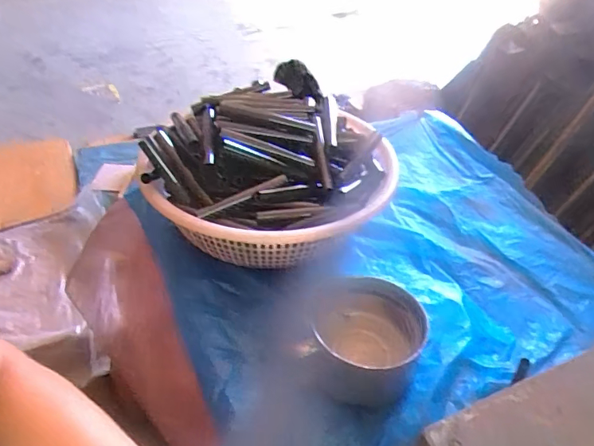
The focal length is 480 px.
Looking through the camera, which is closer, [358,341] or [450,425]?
[450,425]

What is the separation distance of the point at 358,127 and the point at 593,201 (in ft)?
2.27

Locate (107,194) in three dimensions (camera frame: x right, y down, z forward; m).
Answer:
(-0.537, -0.080, 1.350)

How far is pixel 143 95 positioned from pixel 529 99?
6.483ft

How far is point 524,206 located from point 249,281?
0.53 m

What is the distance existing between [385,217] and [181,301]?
388mm

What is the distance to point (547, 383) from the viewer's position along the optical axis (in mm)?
428

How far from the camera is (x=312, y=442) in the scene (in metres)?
0.54

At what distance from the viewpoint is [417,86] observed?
1620 mm

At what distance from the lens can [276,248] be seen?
658 mm

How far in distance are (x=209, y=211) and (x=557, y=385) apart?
1.518ft

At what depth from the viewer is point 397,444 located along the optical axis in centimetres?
53.4

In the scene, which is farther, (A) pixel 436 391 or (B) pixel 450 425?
(A) pixel 436 391

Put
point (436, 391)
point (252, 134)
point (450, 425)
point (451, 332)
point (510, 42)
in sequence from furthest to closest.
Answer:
point (510, 42) > point (252, 134) > point (451, 332) > point (436, 391) > point (450, 425)

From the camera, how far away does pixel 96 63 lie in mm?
2583

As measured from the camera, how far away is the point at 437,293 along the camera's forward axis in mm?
701

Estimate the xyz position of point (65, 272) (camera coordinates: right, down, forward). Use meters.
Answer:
(-0.589, 0.127, 1.216)

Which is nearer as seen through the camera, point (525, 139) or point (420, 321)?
point (420, 321)

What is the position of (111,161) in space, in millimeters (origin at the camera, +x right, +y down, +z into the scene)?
(-599, -199, 1539)

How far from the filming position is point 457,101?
151.3 cm

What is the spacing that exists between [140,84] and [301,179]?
2123mm

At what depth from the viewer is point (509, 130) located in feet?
4.52

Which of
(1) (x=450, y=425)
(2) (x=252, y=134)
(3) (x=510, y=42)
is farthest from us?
(3) (x=510, y=42)
